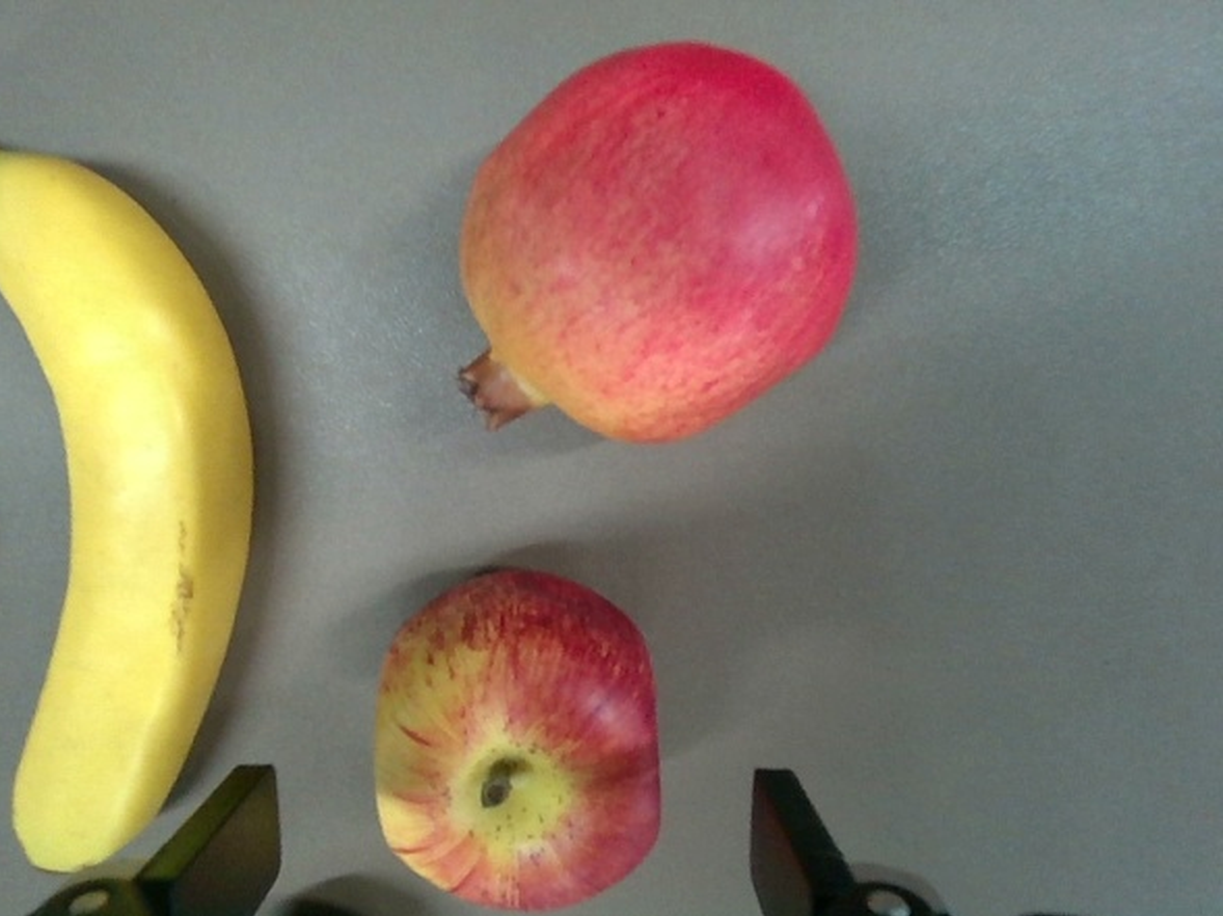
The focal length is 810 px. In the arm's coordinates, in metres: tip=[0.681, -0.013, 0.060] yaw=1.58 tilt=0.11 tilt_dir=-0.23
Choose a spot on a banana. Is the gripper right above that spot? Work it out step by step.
Banana: pixel (119, 491)
Spot straight below the gripper: (517, 796)
Gap right in the image ≈ -0.088 m
Gap up in the image ≈ 0.064 m
Image right, in the arm's axes = (cos(yaw), sin(yaw)) = (cos(1.58), sin(1.58)) = (-0.009, 1.000)
Image up, in the arm's axes = (-sin(yaw), cos(yaw)) = (-1.000, -0.009)
Move = gap right × image right + gap up × image up = -0.088 × (-0.009, 1.000) + 0.064 × (-1.000, -0.009) = (-0.063, -0.089) m
New position = tip + move = (0.681, -0.013) + (-0.063, -0.089) = (0.618, -0.102) m
Distance to move = √((-0.063)² + (-0.089)²) = 0.109 m
Lined up (within 0.02 m)? 0.109 ≥ 0.02, so no
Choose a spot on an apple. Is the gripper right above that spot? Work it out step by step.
Apple: pixel (515, 738)
Spot straight below the gripper: (517, 796)
Gap right in the image ≈ 0.001 m
Gap up in the image ≈ 0.015 m
Image right, in the arm's axes = (cos(yaw), sin(yaw)) = (cos(1.58), sin(1.58)) = (-0.009, 1.000)
Image up, in the arm's axes = (-sin(yaw), cos(yaw)) = (-1.000, -0.009)
Move = gap right × image right + gap up × image up = 0.001 × (-0.009, 1.000) + 0.015 × (-1.000, -0.009) = (-0.015, 0.001) m
New position = tip + move = (0.681, -0.013) + (-0.015, 0.001) = (0.666, -0.012) m
Distance to move = √((-0.015)² + 0.001²) = 0.015 m
Lined up (within 0.02 m)? 0.015 < 0.02, so yes
